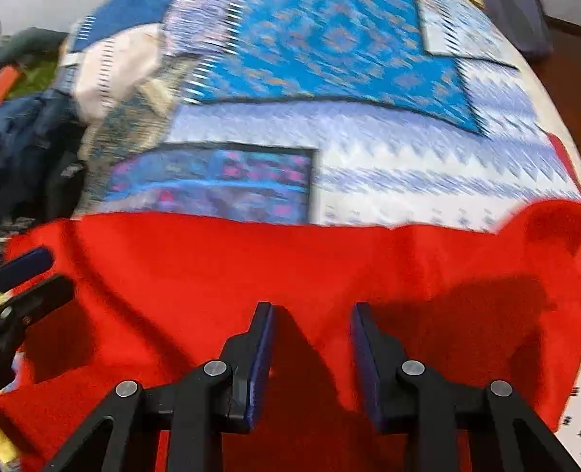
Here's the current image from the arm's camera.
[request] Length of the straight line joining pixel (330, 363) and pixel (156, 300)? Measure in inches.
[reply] 3.5 inches
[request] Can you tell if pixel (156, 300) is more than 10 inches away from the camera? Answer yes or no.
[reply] no
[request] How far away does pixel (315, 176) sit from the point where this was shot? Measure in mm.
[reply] 191 millimetres
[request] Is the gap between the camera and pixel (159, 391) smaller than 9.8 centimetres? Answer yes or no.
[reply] yes
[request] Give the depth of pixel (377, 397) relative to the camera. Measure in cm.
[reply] 6.5 centimetres
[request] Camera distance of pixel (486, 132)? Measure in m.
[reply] 0.194 metres
